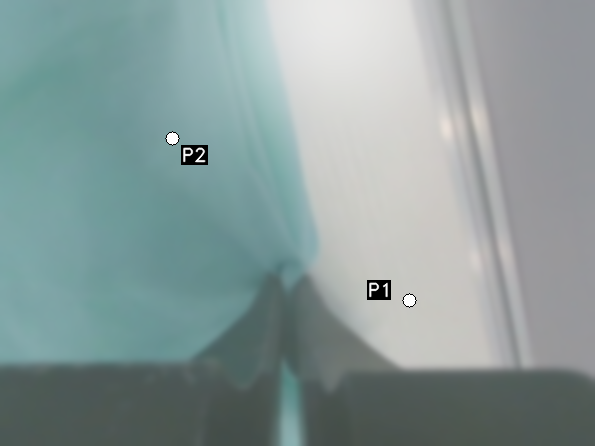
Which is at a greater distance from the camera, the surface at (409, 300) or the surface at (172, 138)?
the surface at (409, 300)
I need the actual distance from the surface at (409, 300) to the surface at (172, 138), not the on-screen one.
0.167 meters
